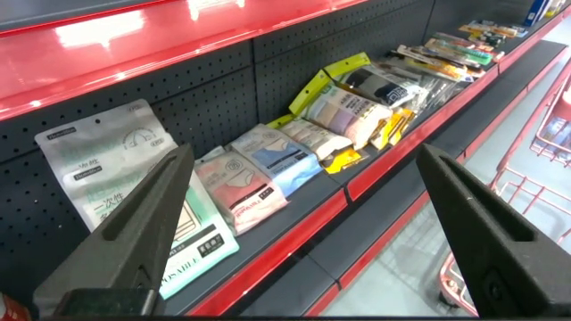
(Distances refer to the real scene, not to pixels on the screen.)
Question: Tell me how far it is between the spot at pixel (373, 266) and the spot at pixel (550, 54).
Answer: about 80.6 inches

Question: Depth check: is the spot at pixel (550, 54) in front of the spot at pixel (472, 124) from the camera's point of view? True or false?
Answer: false

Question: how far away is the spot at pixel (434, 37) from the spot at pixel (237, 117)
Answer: about 37.9 inches

